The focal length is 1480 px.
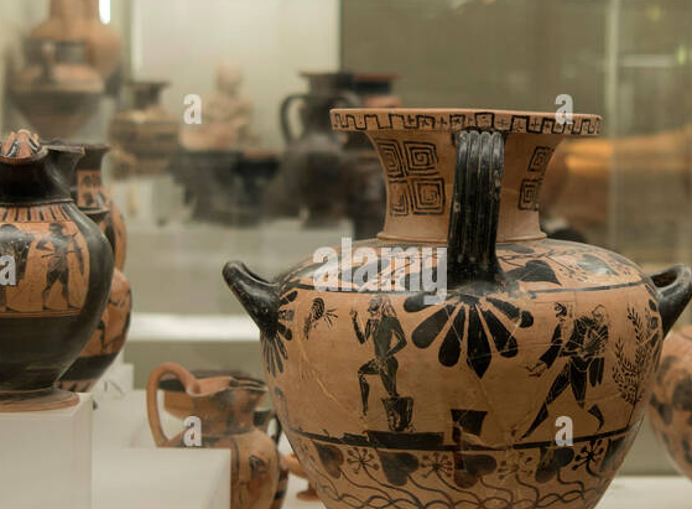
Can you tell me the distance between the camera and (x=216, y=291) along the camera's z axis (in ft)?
13.2

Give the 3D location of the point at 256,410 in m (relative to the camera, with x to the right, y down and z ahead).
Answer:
(-0.16, 0.28, 2.69)

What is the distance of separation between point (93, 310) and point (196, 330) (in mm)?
1952

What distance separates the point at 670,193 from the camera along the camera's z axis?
4185 millimetres

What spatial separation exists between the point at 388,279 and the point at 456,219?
0.12 metres

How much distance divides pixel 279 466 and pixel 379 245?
82 cm

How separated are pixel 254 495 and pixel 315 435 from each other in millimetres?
705

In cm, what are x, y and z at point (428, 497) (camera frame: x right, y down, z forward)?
(11, 31, 190)

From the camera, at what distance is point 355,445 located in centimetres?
191

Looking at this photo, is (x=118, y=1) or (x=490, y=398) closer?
(x=490, y=398)

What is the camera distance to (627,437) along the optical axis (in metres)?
1.98

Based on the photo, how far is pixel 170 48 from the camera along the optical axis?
4043 millimetres

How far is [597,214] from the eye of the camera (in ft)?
13.6

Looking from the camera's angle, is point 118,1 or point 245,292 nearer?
point 245,292

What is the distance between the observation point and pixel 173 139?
4.04m

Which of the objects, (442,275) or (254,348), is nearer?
(442,275)

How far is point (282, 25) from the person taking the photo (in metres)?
4.04

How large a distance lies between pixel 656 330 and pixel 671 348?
3.23 feet

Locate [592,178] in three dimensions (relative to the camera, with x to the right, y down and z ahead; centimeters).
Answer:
(69, -21, 413)

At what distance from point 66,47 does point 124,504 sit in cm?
210

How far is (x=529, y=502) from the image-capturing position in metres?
1.92
